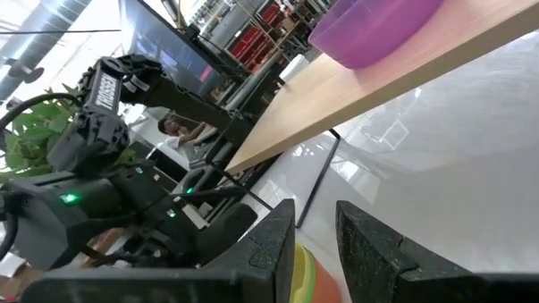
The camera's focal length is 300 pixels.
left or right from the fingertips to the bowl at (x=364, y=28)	Right.
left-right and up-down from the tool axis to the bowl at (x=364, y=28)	4.0 cm right, 7.3 cm up.
